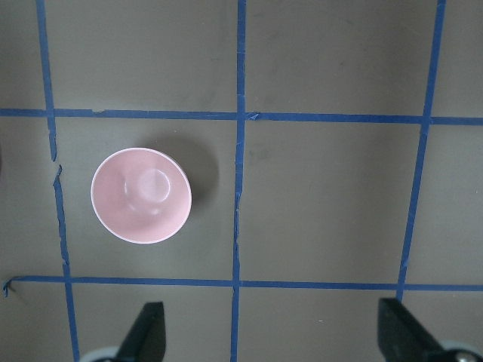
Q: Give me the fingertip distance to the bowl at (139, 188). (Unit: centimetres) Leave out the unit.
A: 34.0
